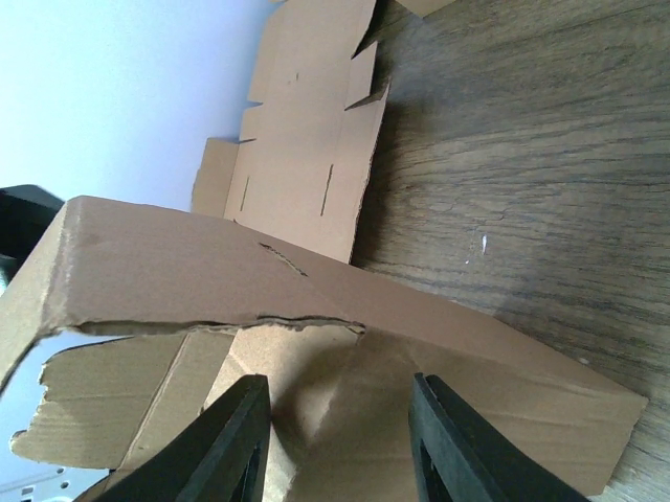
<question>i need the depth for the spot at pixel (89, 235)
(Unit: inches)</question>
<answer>3.7 in</answer>
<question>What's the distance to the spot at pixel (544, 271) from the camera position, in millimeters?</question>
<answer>237 mm</answer>
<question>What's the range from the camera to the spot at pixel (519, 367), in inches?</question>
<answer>5.2 in</answer>
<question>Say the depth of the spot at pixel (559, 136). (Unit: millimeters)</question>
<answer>244 mm</answer>
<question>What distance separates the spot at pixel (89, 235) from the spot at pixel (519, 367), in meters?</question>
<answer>0.129 m</answer>
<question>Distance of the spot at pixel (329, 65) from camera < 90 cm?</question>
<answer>Yes</answer>
